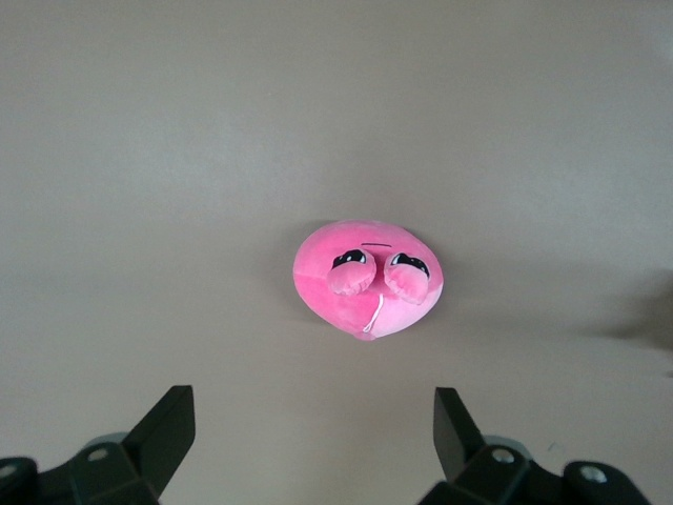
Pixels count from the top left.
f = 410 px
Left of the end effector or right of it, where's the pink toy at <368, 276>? To bring the tool in line with the pink toy at <368, 276>, nudge it right.
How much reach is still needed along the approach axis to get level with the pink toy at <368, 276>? Moving straight along its axis, the tool tip reaches the level of the pink toy at <368, 276> after 24.9 centimetres.
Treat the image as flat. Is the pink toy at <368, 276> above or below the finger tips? In the image, the pink toy at <368, 276> is above the finger tips.
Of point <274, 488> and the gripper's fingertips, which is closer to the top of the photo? The gripper's fingertips are nearer the top of the photo than point <274, 488>.
